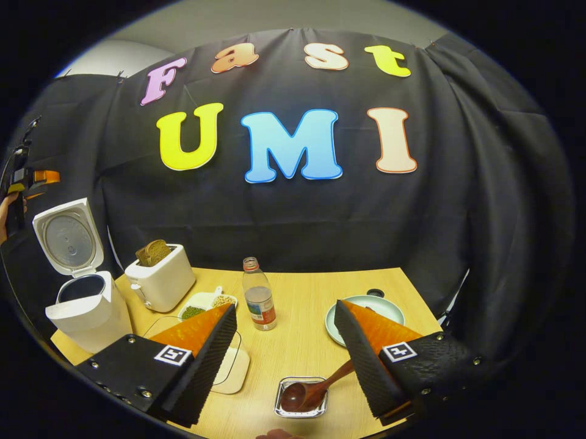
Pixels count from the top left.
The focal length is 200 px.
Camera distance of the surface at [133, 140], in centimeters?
Maybe 62 cm.
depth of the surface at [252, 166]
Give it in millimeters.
662 mm, roughly.
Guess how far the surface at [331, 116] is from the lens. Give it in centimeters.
60 cm.
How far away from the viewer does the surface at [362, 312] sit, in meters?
That's 0.12 m.
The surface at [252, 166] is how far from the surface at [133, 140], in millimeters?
~644 mm
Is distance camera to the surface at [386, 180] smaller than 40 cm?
no
